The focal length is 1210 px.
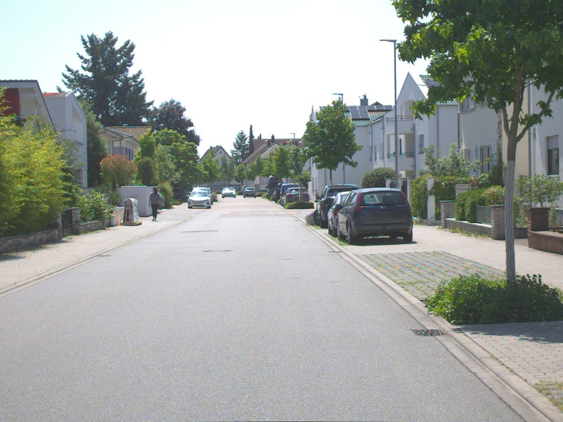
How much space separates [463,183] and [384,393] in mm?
37199

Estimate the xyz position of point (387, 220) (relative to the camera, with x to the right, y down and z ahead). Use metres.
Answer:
(2.80, 0.25, 31.72)

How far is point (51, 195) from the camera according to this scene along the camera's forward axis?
3440 centimetres

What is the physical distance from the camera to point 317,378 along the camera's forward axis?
9.52m

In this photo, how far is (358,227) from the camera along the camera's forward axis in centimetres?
3288

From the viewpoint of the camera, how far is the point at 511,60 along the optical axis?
558 inches

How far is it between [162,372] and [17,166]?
65.8ft

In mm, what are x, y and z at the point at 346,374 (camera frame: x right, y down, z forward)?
(532, 1320, 9801)

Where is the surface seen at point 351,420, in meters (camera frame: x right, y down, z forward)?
(0.46, 1.36, 7.90)

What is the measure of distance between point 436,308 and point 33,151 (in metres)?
20.4

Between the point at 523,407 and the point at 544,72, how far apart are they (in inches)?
264

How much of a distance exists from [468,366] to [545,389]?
1.38 metres

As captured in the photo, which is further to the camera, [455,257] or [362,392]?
[455,257]

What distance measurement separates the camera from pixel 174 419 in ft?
25.8

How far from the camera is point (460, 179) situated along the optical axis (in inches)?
1792

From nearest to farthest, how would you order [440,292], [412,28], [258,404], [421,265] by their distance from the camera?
[258,404] < [412,28] < [440,292] < [421,265]

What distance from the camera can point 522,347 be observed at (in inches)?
434

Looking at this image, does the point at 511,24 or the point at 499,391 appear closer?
the point at 499,391

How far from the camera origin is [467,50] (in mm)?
13025

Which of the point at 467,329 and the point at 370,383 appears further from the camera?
the point at 467,329

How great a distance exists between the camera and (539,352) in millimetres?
10580

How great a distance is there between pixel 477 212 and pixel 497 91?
841 inches

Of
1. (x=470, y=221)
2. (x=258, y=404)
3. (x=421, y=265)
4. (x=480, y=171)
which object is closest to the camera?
(x=258, y=404)
